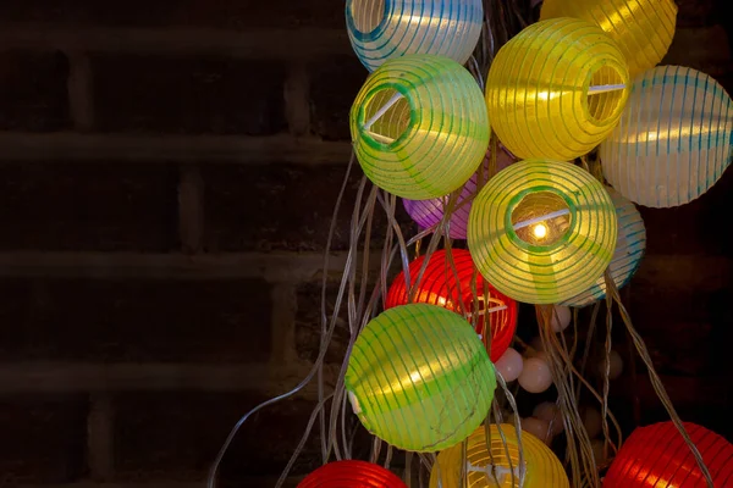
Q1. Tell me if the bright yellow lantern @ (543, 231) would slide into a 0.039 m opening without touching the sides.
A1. no

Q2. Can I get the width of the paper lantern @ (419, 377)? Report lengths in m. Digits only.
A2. 0.073

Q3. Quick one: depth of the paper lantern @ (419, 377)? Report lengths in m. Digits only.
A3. 0.573

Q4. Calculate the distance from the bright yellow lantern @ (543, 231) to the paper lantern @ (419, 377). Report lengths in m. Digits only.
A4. 0.102

